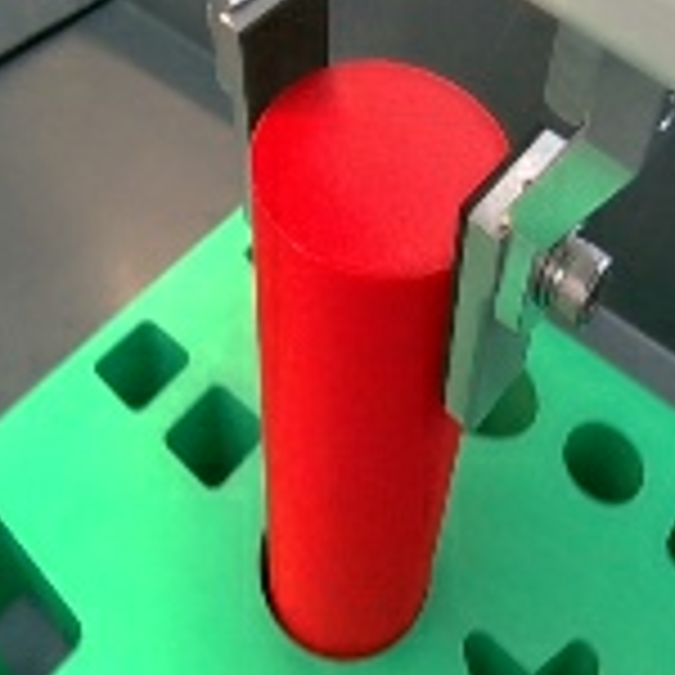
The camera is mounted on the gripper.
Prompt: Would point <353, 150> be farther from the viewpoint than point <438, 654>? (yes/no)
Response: No

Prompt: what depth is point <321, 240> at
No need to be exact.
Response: 127 mm

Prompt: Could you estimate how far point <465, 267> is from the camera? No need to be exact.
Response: 122 mm

